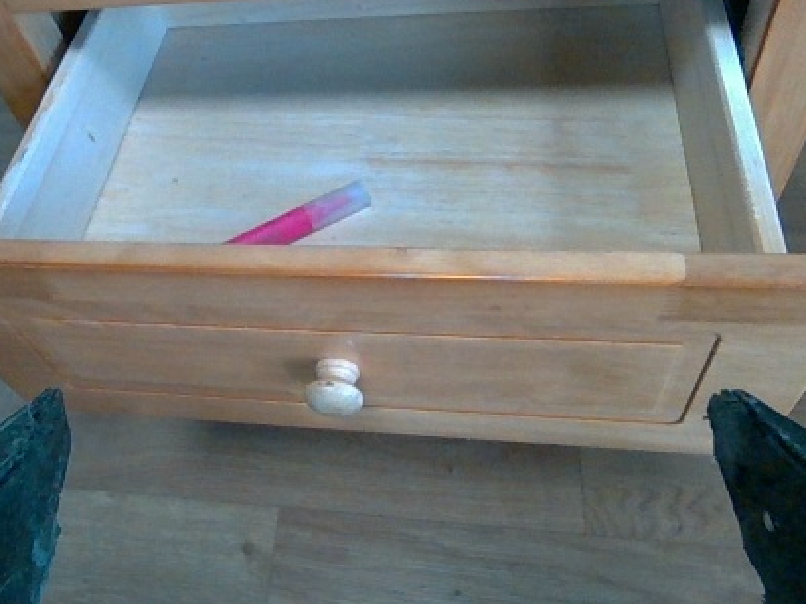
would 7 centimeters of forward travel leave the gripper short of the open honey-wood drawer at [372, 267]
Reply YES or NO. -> YES.
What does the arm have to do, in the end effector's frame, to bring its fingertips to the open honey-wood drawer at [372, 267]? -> 1.2 centimeters to the right, 7.8 centimeters down, 15.5 centimeters forward.
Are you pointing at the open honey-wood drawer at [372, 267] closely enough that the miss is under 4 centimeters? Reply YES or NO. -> NO.
